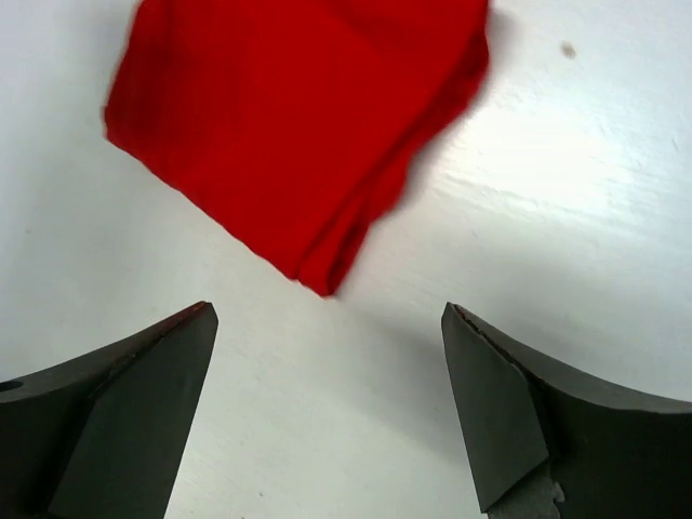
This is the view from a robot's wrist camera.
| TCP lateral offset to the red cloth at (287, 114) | 3.8cm left |
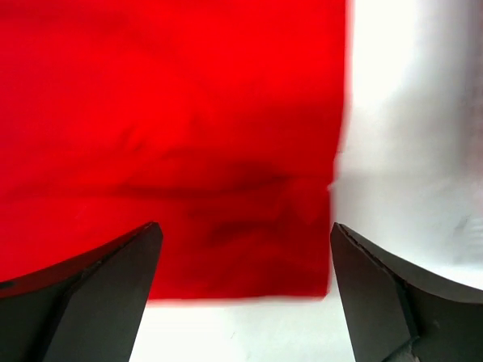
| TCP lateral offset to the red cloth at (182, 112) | 4.0cm left |
